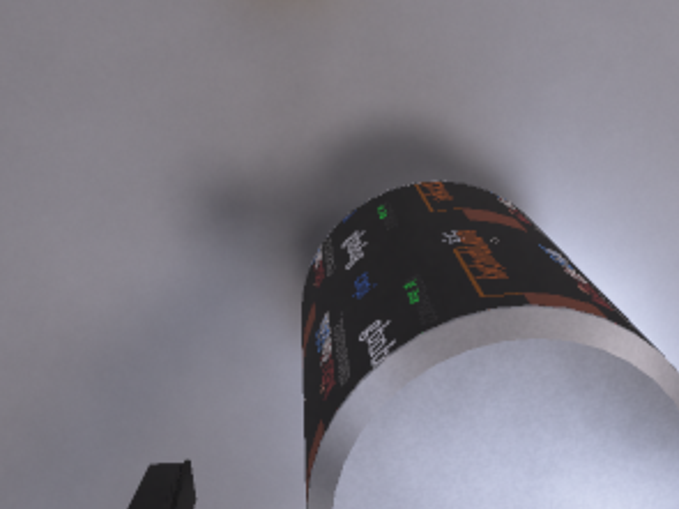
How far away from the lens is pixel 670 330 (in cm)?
27.2

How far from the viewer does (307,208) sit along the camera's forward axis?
0.26 meters

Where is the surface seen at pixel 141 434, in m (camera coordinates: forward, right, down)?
(0.273, -0.056, 0.051)

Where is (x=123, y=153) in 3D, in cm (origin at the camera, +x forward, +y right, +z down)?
(25.0, -5.6, -2.6)

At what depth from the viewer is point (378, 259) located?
203 mm

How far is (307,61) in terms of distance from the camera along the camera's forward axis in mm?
246

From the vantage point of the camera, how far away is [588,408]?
0.16 metres

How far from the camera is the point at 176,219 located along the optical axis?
25.6cm

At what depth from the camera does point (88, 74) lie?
24.4cm

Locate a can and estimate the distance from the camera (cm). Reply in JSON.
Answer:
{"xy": [489, 441], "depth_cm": 15.7}

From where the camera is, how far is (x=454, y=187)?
0.24 metres
